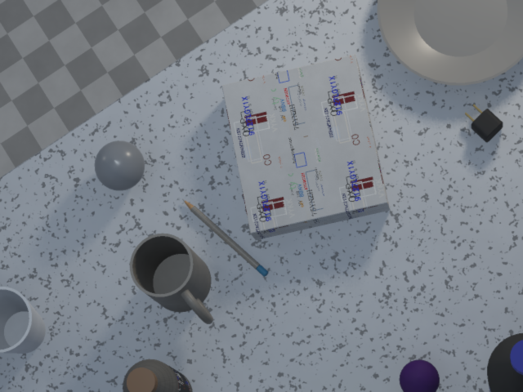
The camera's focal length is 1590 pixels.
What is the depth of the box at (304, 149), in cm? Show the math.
True span ≈ 17.8 cm
Endpoints: (287, 70), (321, 224)
Span in the image = √((321 − 287)² + (224 − 70)²) = 158 px
Distance from the camera = focal length × true span / span in the image = 1590 × 17.8 / 158 = 179.1 cm
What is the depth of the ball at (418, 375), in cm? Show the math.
True span ≈ 4.1 cm
Endpoints: (400, 375), (439, 375)
Span in the image = 439 − 400 = 39 px
Distance from the camera = focal length × true span / span in the image = 1590 × 4.1 / 39 = 167.2 cm
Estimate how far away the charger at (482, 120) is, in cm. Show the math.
True span ≈ 2.8 cm
Endpoints: (473, 130), (491, 112)
Span in the image = √((491 − 473)² + (130 − 112)²) = 25 px
Distance from the camera = focal length × true span / span in the image = 1590 × 2.8 / 25 = 178.1 cm
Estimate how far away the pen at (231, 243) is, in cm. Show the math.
True span ≈ 13.2 cm
Endpoints: (182, 199), (266, 274)
Span in the image = √((266 − 182)² + (274 − 199)²) = 113 px
Distance from the camera = focal length × true span / span in the image = 1590 × 13.2 / 113 = 185.7 cm
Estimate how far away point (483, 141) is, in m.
1.767
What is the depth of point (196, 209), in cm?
179.4
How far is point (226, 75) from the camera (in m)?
1.832
